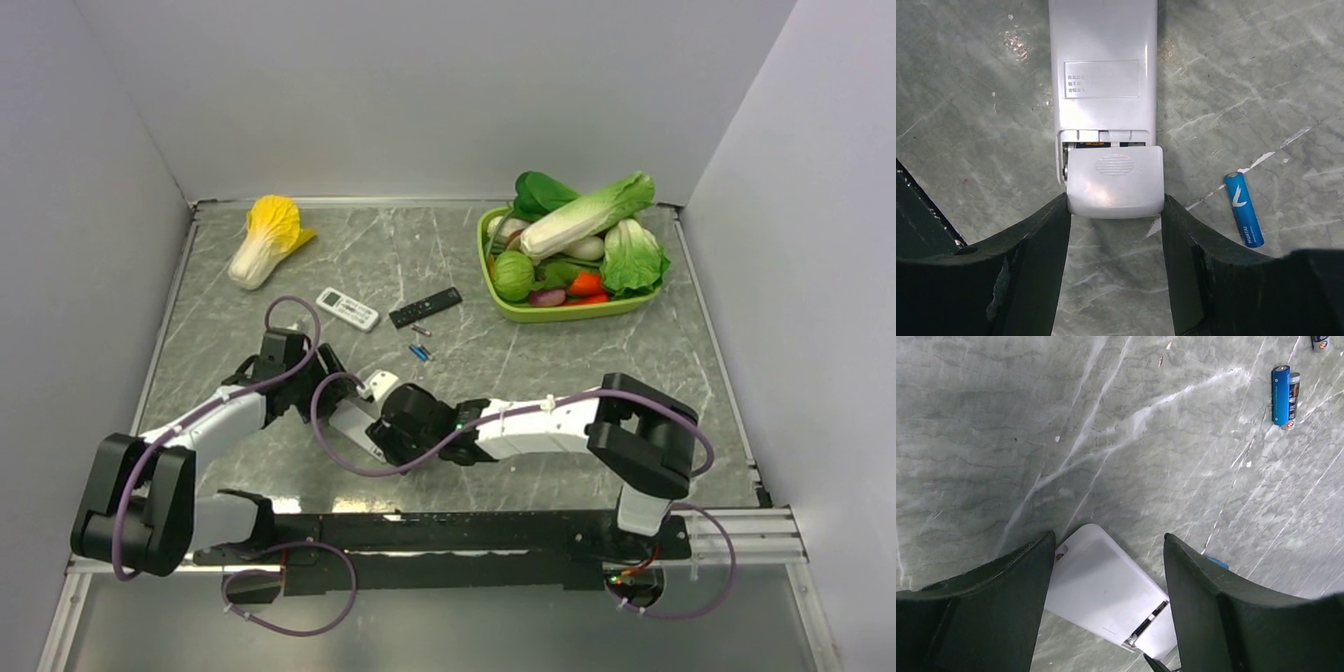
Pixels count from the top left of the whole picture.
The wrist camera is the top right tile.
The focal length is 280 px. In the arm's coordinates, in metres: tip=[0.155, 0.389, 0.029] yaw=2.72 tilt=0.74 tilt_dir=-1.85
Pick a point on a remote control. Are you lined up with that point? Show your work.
Remote control: at (1103, 77)
Spot straight below the gripper: (1115, 200)
Gap right in the picture ≈ -0.006 m
Gap up in the picture ≈ 0.064 m
Picture right, in the arm's axes = (cos(yaw), sin(yaw)) = (cos(2.72), sin(2.72)) = (-0.912, 0.409)
Picture up, in the arm's axes = (-sin(yaw), cos(yaw)) = (-0.409, -0.912)
Move = gap right × picture right + gap up × picture up = -0.006 × (-0.912, 0.409) + 0.064 × (-0.409, -0.912) = (-0.021, -0.061) m
New position = tip + move = (0.155, 0.389) + (-0.021, -0.061) = (0.134, 0.328) m
Length of the move = √((-0.021)² + (-0.061)²) = 0.065 m
Lined up (within 0.02 m)? 0.065 ≥ 0.02, so no
